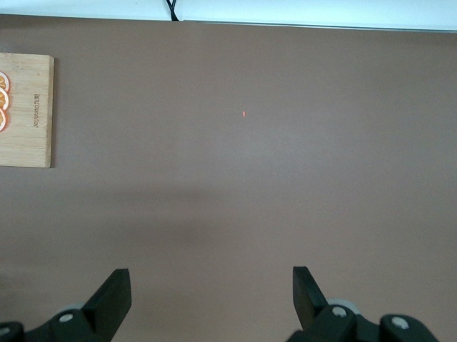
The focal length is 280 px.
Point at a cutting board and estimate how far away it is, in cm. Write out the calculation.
Pixel: (26, 74)
Edge pixels: (26, 54), (26, 166)
Size in the image = 166 - 54 = 112 px
True size ≈ 23.4 cm
Depth = focal length · true size / size in the image = 280 · 23.4 / 112 = 58.5 cm
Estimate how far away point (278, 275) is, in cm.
59.7
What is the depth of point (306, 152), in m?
0.592
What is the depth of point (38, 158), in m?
0.580
